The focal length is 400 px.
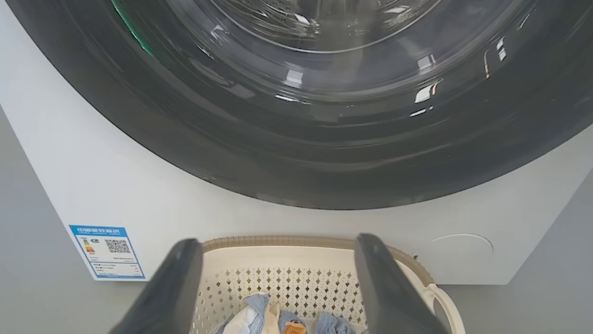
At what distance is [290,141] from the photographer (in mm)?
344

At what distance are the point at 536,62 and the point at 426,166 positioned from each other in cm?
11.5

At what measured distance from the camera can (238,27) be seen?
338mm

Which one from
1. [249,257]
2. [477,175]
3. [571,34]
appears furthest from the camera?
[249,257]

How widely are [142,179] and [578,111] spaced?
392 millimetres

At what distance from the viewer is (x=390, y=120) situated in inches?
13.49

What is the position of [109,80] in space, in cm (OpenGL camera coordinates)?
(-14.4, 6.6, -30.2)

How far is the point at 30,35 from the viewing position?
0.934 ft

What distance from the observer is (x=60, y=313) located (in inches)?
19.68

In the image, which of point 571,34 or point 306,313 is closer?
point 571,34

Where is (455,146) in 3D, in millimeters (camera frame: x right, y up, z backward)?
(134, 18, -341)

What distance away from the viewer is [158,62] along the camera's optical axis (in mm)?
304

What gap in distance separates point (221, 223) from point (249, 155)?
13.3cm

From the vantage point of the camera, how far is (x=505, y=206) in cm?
44.6

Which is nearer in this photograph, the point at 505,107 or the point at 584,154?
the point at 505,107

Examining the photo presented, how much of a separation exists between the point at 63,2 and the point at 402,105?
0.881 feet

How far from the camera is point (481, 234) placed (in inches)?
18.85

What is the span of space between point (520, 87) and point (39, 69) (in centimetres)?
38.7

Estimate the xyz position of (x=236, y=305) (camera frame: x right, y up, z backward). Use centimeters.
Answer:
(-7.2, -16.7, -47.4)

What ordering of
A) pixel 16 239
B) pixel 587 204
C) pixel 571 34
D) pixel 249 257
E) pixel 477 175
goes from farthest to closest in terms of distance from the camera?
pixel 587 204, pixel 16 239, pixel 249 257, pixel 477 175, pixel 571 34

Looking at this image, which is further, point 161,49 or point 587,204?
point 587,204

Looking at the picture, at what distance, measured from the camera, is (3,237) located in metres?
0.588

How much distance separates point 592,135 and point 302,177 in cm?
28.6
